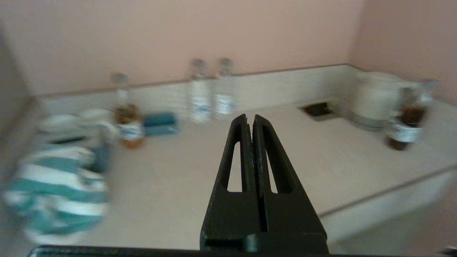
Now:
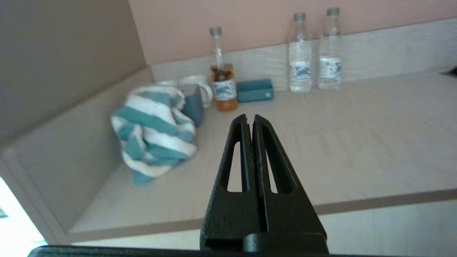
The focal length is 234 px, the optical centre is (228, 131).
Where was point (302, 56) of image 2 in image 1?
[201, 95]
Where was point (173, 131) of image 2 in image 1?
[84, 196]
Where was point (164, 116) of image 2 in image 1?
[72, 184]
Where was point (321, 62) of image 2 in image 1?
[216, 100]
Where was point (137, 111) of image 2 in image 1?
[39, 183]
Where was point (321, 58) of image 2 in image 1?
[217, 97]
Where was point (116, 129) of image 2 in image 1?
[14, 205]
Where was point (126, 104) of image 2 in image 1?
[23, 177]
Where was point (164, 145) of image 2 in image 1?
[75, 212]
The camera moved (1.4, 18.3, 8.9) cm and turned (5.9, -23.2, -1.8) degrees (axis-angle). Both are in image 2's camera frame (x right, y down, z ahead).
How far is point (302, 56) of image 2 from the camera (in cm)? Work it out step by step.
Match in image 1: (201, 95)
Lens distortion: small
With the camera's turn undone = (201, 95) rotated by (-5.9, 23.2, 1.8) degrees = (298, 120)
Shift in y = 120 − 56 = 64 px
Pixels from centre = 120 − 131 = -11 px
Depth = (focal length × move down − pixels from centre × move ahead) ÷ shift = (234 × 18.3 − (-11) × 8.9) ÷ 64 = (4282.2 − (-97.9)) ÷ 64 = 4380.1 ÷ 64 = 68.4 cm
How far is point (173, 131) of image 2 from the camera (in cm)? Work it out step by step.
Match in image 1: (84, 196)
Lens distortion: small
With the camera's turn undone = (84, 196) rotated by (-5.9, 23.2, 1.8) degrees = (189, 209)
Shift in y = 209 − 131 = 78 px
Pixels from centre = 209 − 131 = 78 px
Depth = (focal length × move down − pixels from centre × move ahead) ÷ shift = (234 × 18.3 − 78 × 8.9) ÷ 78 = (4282.2 − 694.2) ÷ 78 = 3588 ÷ 78 = 46.0 cm
